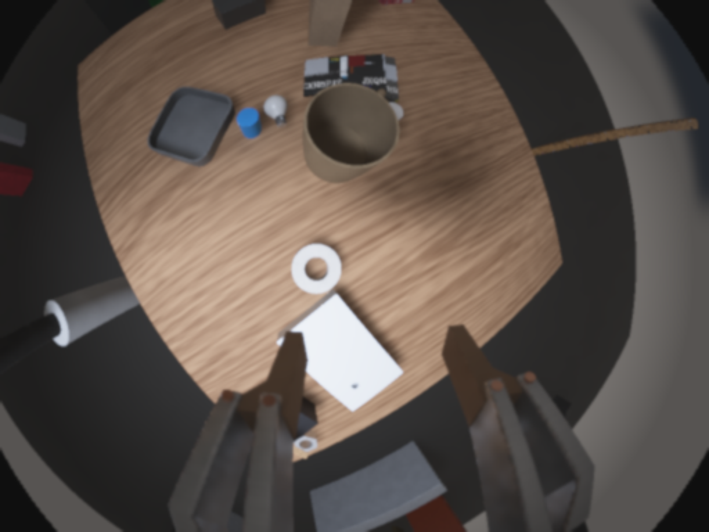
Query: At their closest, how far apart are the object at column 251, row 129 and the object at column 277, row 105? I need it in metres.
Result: Approx. 0.013m
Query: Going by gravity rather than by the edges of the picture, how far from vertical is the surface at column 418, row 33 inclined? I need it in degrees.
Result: Approx. 90 degrees
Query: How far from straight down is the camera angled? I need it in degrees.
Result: Approx. 16 degrees
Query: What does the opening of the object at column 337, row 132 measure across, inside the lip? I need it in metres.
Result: Approx. 0.094m
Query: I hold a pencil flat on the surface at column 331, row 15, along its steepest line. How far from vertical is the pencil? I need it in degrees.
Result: Approx. 0 degrees
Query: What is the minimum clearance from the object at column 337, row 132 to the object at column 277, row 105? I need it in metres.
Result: Approx. 0.032m
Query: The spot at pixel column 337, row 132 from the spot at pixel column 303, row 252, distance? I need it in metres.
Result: Approx. 0.175m
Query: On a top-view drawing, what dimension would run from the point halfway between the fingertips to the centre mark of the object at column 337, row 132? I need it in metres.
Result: Approx. 0.164m
